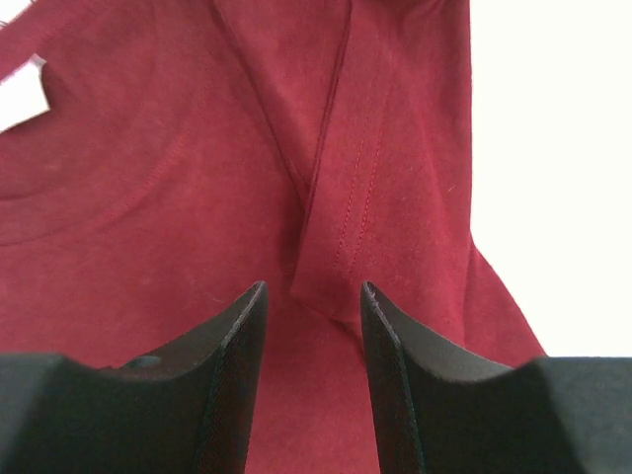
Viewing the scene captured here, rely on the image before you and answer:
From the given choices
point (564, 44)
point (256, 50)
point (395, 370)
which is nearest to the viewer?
point (395, 370)

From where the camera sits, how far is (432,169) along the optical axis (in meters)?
0.171

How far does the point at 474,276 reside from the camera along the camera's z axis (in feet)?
0.603

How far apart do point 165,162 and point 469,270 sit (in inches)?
5.84

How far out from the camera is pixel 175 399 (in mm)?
54

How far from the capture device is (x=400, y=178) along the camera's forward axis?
0.167 meters

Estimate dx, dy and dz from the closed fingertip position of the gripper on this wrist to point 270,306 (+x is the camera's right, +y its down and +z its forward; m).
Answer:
(-0.020, 0.011, 0.030)

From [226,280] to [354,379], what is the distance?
0.250 feet

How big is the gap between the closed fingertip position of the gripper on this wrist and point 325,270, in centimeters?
2.3

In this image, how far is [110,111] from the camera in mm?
169

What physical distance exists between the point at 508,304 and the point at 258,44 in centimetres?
16.3

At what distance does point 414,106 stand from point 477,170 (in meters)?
0.044

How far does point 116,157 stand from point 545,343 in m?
0.221

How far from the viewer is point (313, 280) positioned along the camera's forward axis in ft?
0.566

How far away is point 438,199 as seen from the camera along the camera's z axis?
0.173 m

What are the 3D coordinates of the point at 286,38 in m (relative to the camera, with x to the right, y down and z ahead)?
(-0.012, -0.084, 0.159)

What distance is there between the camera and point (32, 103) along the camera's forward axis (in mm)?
166

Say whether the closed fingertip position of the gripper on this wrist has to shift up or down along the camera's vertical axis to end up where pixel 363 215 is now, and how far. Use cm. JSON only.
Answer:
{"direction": "up", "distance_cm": 3.0}

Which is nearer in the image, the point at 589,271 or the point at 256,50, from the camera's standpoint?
the point at 256,50

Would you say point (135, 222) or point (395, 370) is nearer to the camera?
point (395, 370)

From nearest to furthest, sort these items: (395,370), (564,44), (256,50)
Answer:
(395,370), (256,50), (564,44)

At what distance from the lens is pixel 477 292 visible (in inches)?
7.29

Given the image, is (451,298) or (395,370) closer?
(395,370)

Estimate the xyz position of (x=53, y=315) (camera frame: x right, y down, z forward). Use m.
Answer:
(-0.119, 0.034, 0.174)

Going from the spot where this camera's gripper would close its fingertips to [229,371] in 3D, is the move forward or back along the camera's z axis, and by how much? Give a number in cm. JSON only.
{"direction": "back", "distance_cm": 6.5}

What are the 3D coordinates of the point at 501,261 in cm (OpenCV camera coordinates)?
(8.9, 0.9, 18.5)

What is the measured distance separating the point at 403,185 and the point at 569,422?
0.143 metres
